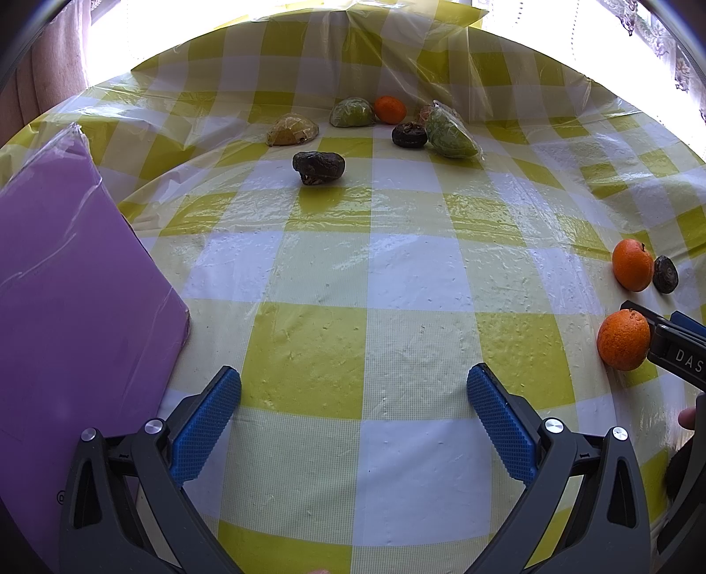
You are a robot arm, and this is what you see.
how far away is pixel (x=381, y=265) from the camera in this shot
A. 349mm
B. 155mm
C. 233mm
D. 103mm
B
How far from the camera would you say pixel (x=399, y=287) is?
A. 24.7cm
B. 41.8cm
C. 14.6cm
C
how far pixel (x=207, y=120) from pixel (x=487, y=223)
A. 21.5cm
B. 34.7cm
B
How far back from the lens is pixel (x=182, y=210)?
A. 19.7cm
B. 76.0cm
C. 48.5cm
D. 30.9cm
A
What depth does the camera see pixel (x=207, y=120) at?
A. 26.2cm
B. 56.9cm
A
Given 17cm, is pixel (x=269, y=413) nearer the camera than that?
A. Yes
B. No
A
